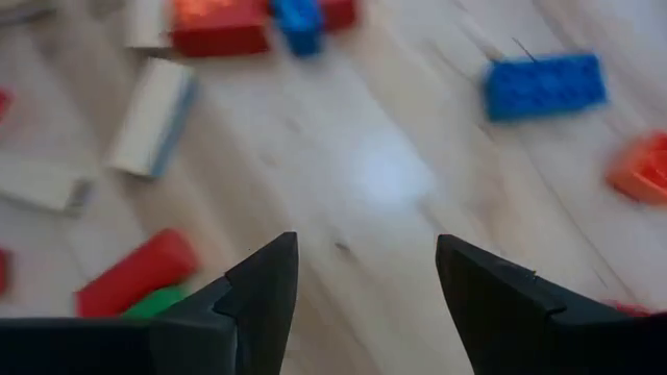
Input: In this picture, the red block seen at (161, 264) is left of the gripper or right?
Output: left
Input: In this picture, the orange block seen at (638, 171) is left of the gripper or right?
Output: right
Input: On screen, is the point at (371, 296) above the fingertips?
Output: no
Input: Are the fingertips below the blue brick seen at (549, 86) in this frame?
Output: yes
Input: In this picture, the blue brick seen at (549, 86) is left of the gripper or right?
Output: right
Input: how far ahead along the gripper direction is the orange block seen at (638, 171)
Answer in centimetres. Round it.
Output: 9 cm
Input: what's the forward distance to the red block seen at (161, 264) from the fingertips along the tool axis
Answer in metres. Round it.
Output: 0.07 m
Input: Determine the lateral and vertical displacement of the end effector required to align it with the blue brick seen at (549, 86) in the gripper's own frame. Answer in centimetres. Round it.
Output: 11 cm to the right and 4 cm up
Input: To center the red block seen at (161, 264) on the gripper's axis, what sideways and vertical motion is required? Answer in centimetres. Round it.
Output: 11 cm to the left and 5 cm down
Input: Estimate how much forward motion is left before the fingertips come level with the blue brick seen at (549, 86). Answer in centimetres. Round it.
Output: 11 cm
